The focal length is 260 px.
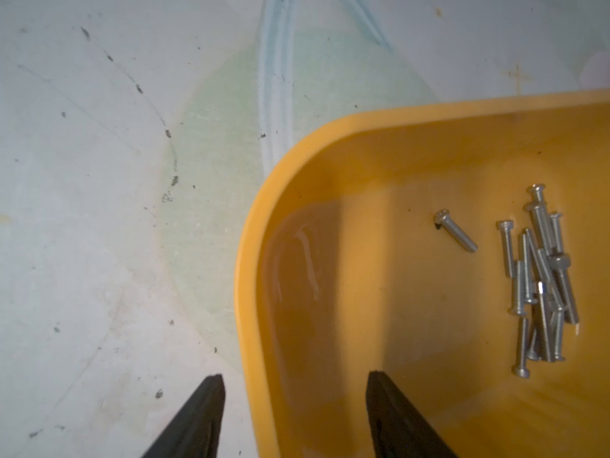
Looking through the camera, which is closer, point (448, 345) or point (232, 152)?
point (232, 152)

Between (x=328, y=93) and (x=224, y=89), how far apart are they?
0.199ft

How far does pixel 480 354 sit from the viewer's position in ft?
0.557

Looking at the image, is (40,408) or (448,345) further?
(448,345)

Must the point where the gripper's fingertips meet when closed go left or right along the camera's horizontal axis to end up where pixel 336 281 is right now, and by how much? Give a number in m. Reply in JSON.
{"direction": "right", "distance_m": 0.023}

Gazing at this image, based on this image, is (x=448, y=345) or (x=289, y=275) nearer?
(x=289, y=275)

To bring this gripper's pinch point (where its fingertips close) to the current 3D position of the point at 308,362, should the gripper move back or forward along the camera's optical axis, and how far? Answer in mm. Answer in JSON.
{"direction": "forward", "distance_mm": 41}

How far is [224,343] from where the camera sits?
0.127 m

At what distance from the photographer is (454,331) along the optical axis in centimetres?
16.5

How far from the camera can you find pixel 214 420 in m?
0.081

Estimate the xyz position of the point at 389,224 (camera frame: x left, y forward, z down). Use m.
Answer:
(-0.049, 0.155, -0.002)

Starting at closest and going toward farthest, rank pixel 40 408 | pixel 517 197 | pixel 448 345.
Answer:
pixel 40 408 → pixel 448 345 → pixel 517 197

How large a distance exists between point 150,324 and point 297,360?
75 millimetres

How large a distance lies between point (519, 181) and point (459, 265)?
73 millimetres

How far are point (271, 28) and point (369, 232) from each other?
4.83 inches

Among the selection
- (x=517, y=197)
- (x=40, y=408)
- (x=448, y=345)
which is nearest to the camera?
(x=40, y=408)

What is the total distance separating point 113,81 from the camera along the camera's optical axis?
120mm

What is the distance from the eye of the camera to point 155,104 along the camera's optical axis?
12.6cm

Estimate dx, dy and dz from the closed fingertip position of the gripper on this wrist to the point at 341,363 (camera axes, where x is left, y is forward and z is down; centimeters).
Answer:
(-2.5, 4.7, 1.5)

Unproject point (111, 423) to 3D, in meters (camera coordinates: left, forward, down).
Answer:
(0.089, 0.109, 0.083)

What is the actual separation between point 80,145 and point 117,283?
62 mm

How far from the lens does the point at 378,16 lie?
0.174 meters

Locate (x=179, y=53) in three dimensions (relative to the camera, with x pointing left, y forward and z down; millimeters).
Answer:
(65, 132, -85)

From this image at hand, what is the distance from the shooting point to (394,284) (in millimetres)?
154

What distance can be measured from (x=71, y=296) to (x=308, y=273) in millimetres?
111

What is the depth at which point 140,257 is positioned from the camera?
11.8 cm

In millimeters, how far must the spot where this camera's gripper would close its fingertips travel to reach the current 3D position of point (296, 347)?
39
